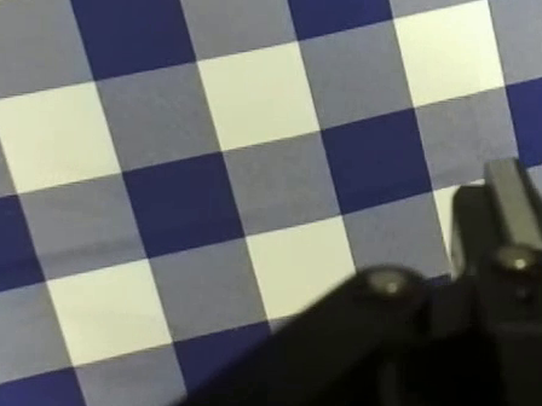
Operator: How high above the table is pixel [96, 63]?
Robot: Its height is 0 mm.
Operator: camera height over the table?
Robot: The camera is at 385 mm.
